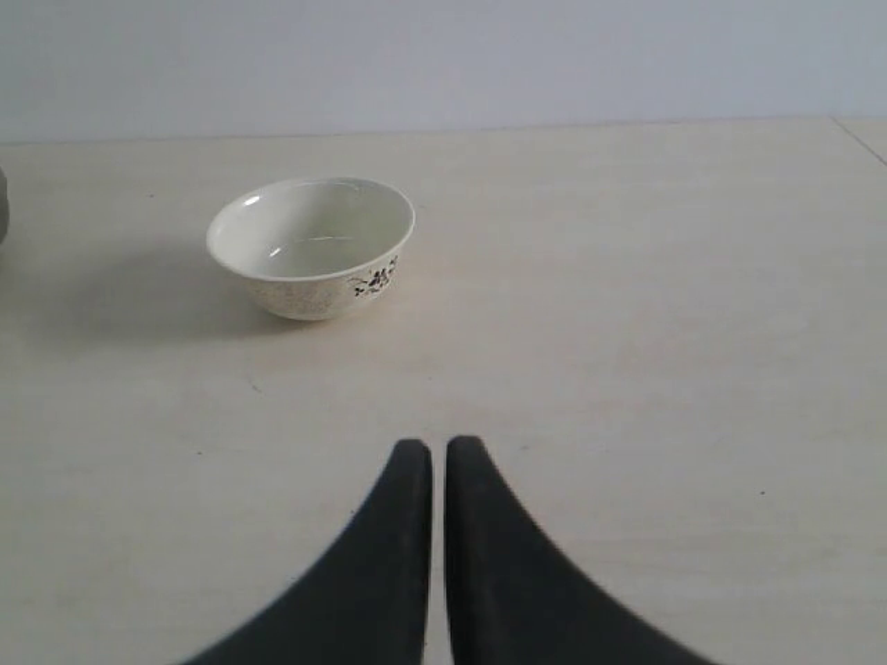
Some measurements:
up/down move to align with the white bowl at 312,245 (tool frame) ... 0.055 meters down
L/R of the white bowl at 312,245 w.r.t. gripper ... left
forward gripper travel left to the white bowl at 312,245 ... 0.357 meters
